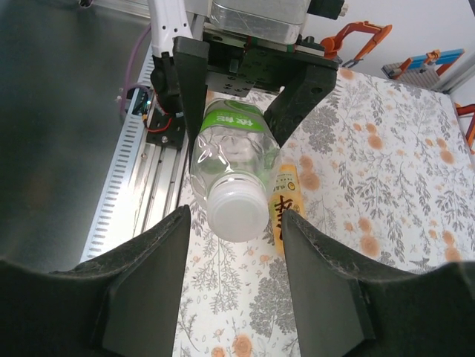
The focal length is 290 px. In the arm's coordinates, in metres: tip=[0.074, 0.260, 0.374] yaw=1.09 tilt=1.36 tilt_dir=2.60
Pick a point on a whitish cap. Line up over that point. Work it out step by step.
Whitish cap: at (237, 212)
Going straight down, the gripper lands at: (235, 214)
Gap right in the image ≈ 0.001 m
Gap up in the image ≈ 0.000 m
Image right, in the arm's axes = (cos(yaw), sin(yaw)) = (cos(1.09), sin(1.09)) = (0.462, 0.887)
Image up, in the arm's axes = (-sin(yaw), cos(yaw)) = (-0.887, 0.462)
Move = gap right × image right + gap up × image up = 0.001 × (0.462, 0.887) + 0.000 × (-0.887, 0.462) = (0.000, 0.001) m
Goal = tip + move = (0.074, 0.260) + (0.000, 0.001) = (0.074, 0.261) m
Length of the move = √(0.000² + 0.001²) = 0.001 m
Lined up already (within 0.02 m)? 0.001 < 0.02, so yes
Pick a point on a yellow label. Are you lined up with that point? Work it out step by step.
Yellow label: at (286, 199)
Going straight down, the gripper lands at: (235, 214)
Gap right in the image ≈ 0.158 m
Gap up in the image ≈ 0.150 m
Image right, in the arm's axes = (cos(yaw), sin(yaw)) = (cos(1.09), sin(1.09)) = (0.462, 0.887)
Image up, in the arm's axes = (-sin(yaw), cos(yaw)) = (-0.887, 0.462)
Move = gap right × image right + gap up × image up = 0.158 × (0.462, 0.887) + 0.150 × (-0.887, 0.462) = (-0.060, 0.209) m
Goal = tip + move = (0.074, 0.260) + (-0.060, 0.209) = (0.014, 0.469) m
Length of the move = √((-0.060)² + 0.209²) = 0.217 m
Lined up (within 0.02 m)? 0.217 ≥ 0.02, so no
